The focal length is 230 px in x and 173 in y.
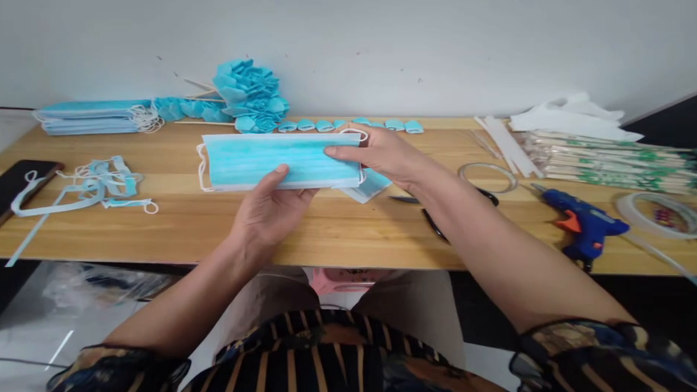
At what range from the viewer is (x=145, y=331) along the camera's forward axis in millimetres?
204

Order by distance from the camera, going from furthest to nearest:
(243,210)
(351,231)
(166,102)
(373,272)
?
(373,272), (166,102), (351,231), (243,210)

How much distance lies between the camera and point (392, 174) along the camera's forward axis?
24.3 centimetres

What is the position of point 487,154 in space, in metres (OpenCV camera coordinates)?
(0.245, -0.100, 0.456)

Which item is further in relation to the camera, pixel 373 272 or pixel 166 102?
pixel 373 272

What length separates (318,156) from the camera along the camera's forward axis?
0.264 metres

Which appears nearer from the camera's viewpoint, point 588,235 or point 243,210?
point 243,210

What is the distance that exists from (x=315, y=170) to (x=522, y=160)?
383 millimetres

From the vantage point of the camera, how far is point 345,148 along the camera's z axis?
25.1 centimetres

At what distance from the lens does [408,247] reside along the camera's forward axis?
32.7 centimetres

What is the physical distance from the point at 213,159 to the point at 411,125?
1.266ft

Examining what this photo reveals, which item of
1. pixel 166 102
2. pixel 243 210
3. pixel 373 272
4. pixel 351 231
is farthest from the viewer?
pixel 373 272

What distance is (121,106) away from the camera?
38.8cm

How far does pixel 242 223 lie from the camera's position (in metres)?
0.234

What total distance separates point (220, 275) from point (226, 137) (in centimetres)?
19.4

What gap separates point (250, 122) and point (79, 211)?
1.051 feet

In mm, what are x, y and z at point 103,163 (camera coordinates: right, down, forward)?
(-419, -75, 339)

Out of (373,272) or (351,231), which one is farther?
(373,272)

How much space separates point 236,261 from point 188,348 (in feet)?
0.446

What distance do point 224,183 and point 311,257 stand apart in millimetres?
165

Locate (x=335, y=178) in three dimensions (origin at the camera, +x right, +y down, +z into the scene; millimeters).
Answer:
(-16, -28, 276)

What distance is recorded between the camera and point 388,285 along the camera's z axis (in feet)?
1.772

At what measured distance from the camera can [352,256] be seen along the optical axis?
30.9 centimetres
